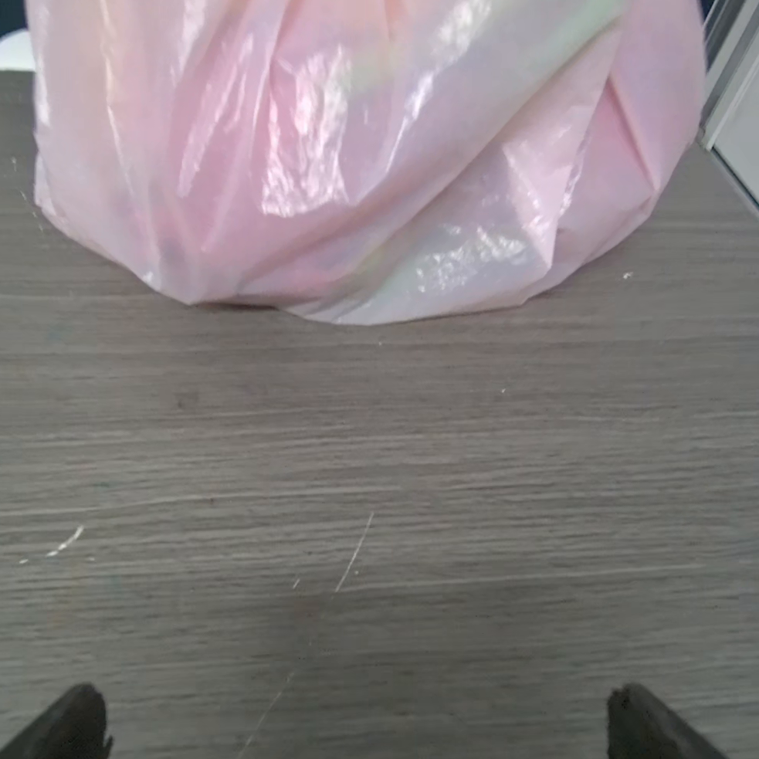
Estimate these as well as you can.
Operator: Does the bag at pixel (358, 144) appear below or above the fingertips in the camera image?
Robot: above
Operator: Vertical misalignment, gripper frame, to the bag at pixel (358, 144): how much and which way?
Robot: up by 8.5 centimetres
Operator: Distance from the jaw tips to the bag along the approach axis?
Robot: roughly 10.3 centimetres
